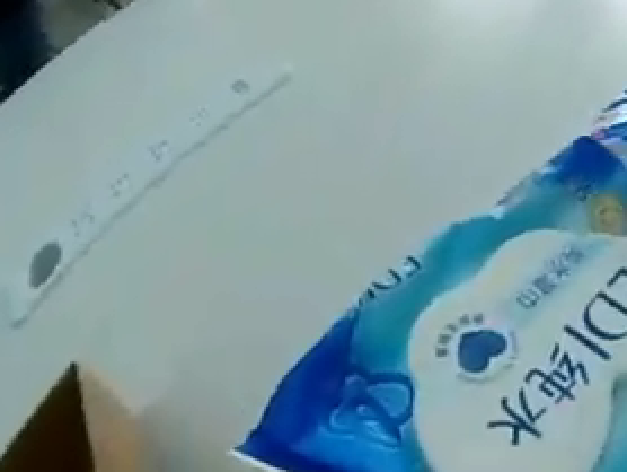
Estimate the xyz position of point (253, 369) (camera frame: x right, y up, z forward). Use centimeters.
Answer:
(-3.0, -6.0, 21.6)

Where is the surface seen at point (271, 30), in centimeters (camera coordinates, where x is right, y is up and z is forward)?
(-5.3, 21.1, 46.3)

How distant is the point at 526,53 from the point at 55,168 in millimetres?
438

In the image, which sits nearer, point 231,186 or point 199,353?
point 199,353

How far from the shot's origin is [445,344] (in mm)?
137

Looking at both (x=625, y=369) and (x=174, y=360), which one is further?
(x=174, y=360)

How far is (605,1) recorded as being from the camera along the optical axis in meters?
0.363

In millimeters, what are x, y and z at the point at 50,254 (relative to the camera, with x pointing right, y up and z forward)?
(-211, -6, 336)

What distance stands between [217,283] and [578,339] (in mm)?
186

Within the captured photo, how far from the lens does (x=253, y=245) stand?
26.7cm

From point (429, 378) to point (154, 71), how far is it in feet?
1.566

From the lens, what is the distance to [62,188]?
395 millimetres

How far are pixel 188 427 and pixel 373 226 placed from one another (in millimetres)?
137

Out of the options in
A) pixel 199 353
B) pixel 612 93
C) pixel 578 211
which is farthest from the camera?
pixel 612 93

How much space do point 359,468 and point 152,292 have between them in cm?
19.2

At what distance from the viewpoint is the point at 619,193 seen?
159 mm

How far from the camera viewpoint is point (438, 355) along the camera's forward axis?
135 mm

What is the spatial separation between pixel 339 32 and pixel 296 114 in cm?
12.9

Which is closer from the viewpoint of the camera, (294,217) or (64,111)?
(294,217)

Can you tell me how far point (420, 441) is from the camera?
0.115 meters

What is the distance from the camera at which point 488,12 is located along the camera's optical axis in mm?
381

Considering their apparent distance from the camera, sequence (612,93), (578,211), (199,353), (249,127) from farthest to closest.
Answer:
(249,127) > (612,93) > (199,353) > (578,211)

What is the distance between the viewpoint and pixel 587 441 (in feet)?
0.357
